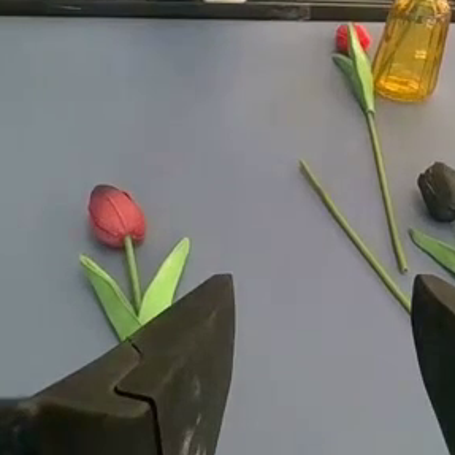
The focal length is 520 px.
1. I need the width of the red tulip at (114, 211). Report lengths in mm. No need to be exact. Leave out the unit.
34
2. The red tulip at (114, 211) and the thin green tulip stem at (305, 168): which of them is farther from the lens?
thin green tulip stem
